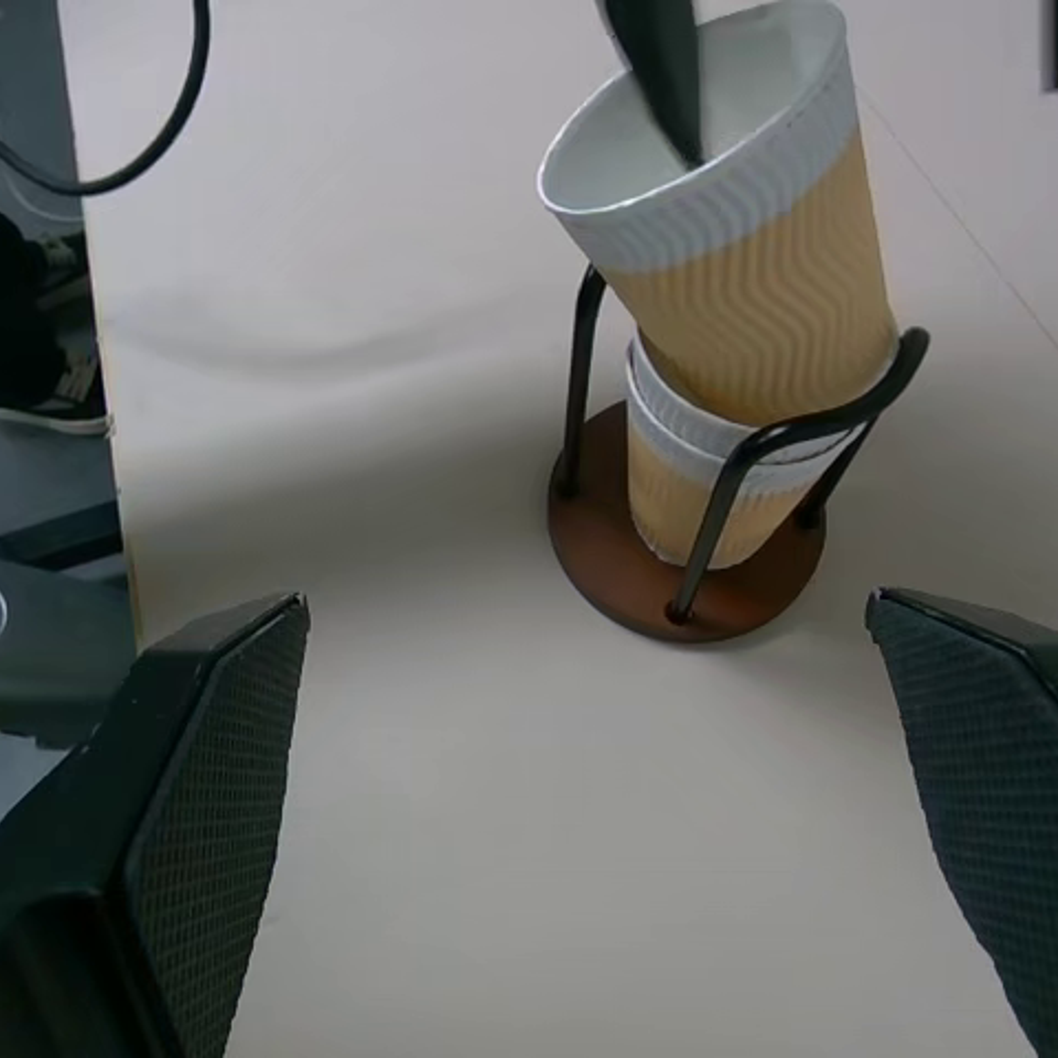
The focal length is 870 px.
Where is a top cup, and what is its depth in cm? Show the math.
Position in the image: (741, 258)
Edges: (579, 245), (869, 197)
Size in the image = sqrt((869 - 579)^2 + (245 - 197)^2) = 294 px
Real size ≈ 6.5 cm
Distance = focal length * real size / size in the image = 870 * 6.5 / 294 = 19.2 cm
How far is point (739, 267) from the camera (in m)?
0.19
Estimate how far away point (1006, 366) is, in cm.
36.3
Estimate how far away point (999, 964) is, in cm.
7.7
